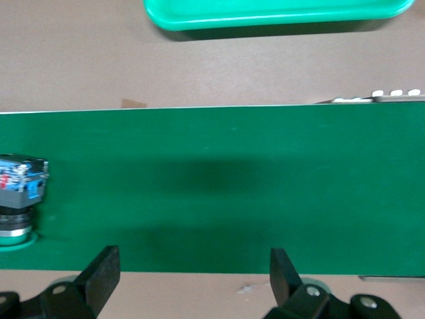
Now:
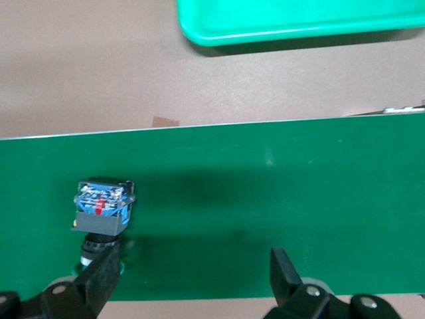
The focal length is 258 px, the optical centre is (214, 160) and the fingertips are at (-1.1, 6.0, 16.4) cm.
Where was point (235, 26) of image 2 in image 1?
[202, 11]
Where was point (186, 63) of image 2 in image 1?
[154, 47]
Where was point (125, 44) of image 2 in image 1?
[93, 26]
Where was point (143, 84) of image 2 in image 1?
[112, 67]
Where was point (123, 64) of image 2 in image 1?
[92, 46]
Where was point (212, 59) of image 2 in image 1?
[179, 44]
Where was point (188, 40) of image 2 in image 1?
[154, 24]
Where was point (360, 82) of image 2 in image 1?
[323, 72]
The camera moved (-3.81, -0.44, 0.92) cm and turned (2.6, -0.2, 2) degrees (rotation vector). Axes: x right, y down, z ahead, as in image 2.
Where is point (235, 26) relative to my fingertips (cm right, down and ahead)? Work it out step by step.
Same point in image 1: (202, 11)
Lens distortion: small
Without the rotation = (202, 11) rotated by (-2.6, 0.2, -2) degrees = (198, 27)
Parallax in x = 198 - 235 = -37 px
Pixels from centre = 198 - 214 = -16 px
Depth = (focal length * move right - pixels from centre * move ahead) / parallax = (258 * (-3.81) - (-16) * 0.92) / (-37) = (-982.98 - (-14.72)) / (-37) = -968.26 / (-37) = 26.2 cm
Right of the camera = (x - centre x) * depth / focal length = (235 - 214) * 26.2 / 258 = 2.1 cm
Down from the camera = (y - centre y) * depth / focal length = (26 - 160) * 26.2 / 258 = -13.6 cm
Offset = (right, down, depth) - fingertips = (2.1, -13.6, 26.2) - (-1.1, 6.0, 16.4) = (3.2, -19.6, 9.8) cm
Would the fingertips close on that exact spot? no
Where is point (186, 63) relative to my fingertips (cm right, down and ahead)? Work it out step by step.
Same point in image 1: (154, 47)
Lens distortion: small
Without the rotation = (154, 47) rotated by (-2.6, 0.2, -2) degrees = (152, 63)
Parallax in x = 152 - 186 = -34 px
Pixels from centre = 152 - 214 = -62 px
Depth = (focal length * move right - pixels from centre * move ahead) / parallax = (258 * (-3.81) - (-62) * 0.92) / (-34) = (-982.98 - (-57.04)) / (-34) = -925.94 / (-34) = 27.2 cm
Right of the camera = (x - centre x) * depth / focal length = (186 - 214) * 27.2 / 258 = -3.0 cm
Down from the camera = (y - centre y) * depth / focal length = (63 - 160) * 27.2 / 258 = -10.2 cm
Offset = (right, down, depth) - fingertips = (-3.0, -10.2, 27.2) - (-1.1, 6.0, 16.4) = (-1.9, -16.2, 10.8) cm
Would the fingertips close on that exact spot? no
